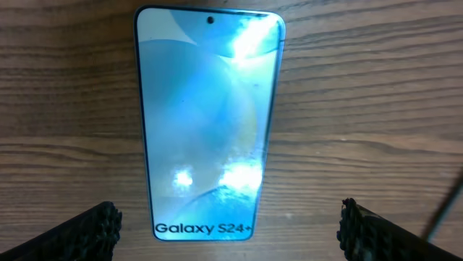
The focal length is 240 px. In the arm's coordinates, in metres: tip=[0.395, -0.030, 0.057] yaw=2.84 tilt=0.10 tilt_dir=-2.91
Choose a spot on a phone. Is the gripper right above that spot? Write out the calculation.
Phone: pixel (210, 50)
Going straight down, the gripper lands at: (223, 150)
Error right in the image ≈ -0.006 m
Error up in the image ≈ 0.059 m
Image right, in the arm's axes = (cos(yaw), sin(yaw)) = (cos(2.84), sin(2.84)) = (-0.955, 0.297)
Image up, in the arm's axes = (-sin(yaw), cos(yaw)) = (-0.297, -0.955)
Move = error right · image right + error up · image up = -0.006 · (-0.955, 0.297) + 0.059 · (-0.297, -0.955) = (-0.012, -0.058) m
Target = tip + move = (0.395, -0.030) + (-0.012, -0.058) = (0.383, -0.088) m
Distance to move = √((-0.012)² + (-0.058)²) = 0.059 m
Lined up (within 0.02 m)? 0.059 ≥ 0.02, so no
